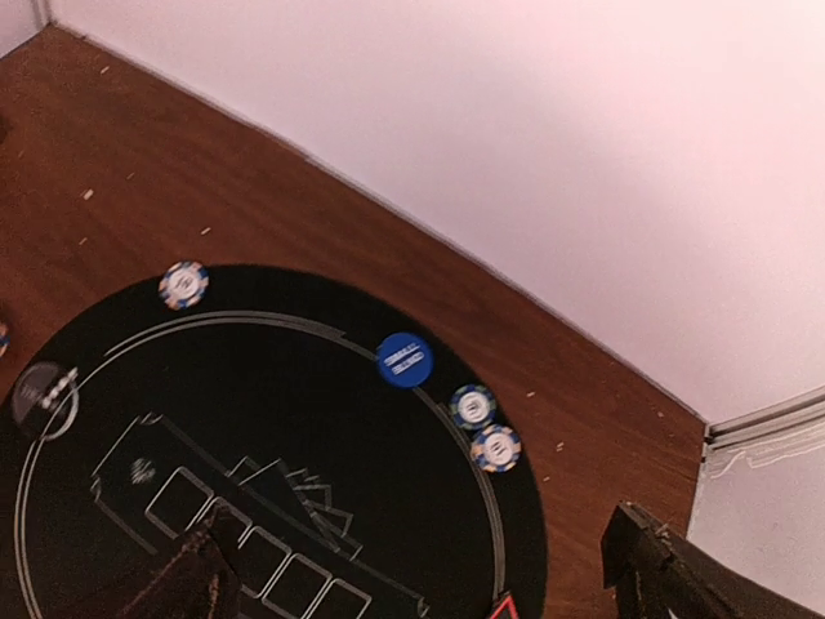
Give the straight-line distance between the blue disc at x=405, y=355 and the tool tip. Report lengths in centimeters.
Roughly 28.1 centimeters.

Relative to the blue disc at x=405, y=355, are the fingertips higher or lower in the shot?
Lower.

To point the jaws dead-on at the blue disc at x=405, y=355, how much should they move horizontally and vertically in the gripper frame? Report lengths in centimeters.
Left: 1.4 centimeters, down: 10.1 centimeters.

